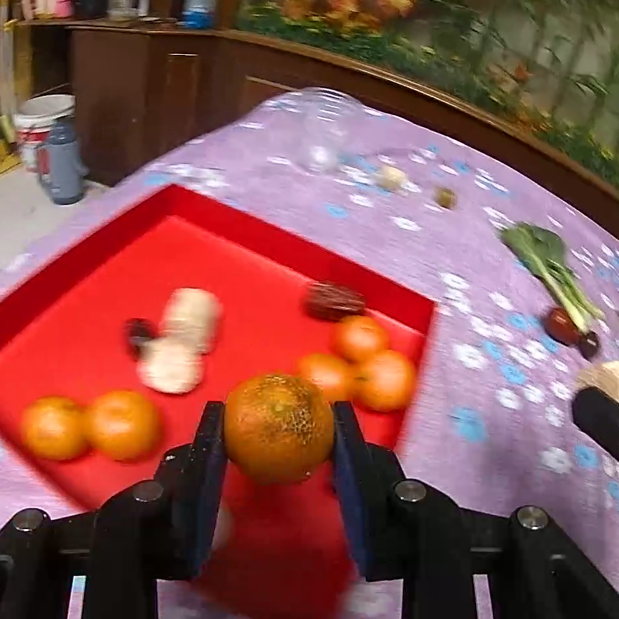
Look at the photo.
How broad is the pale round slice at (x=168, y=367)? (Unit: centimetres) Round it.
4cm.
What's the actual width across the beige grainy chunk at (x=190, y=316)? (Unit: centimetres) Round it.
3cm.
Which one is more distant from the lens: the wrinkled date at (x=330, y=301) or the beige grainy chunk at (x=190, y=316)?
The wrinkled date.
